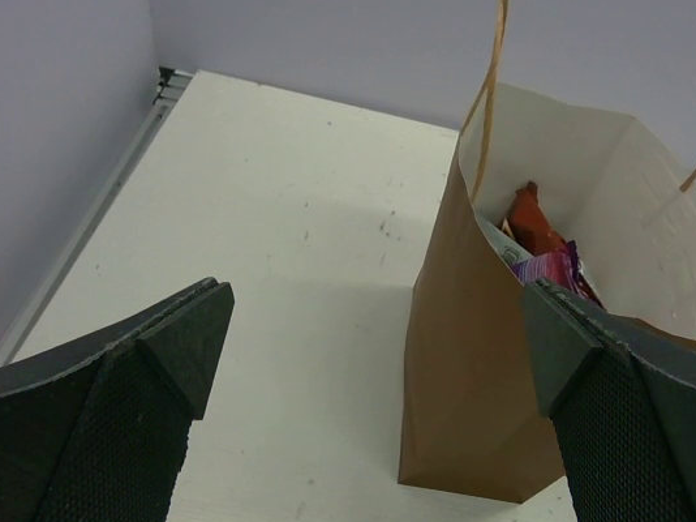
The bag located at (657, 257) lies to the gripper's right.
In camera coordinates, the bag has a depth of 36 cm.
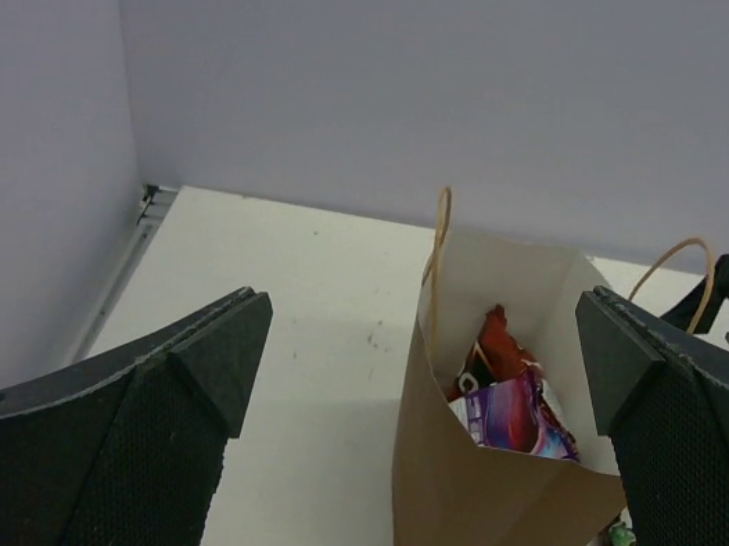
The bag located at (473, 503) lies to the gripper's right.
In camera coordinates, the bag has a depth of 34 cm.
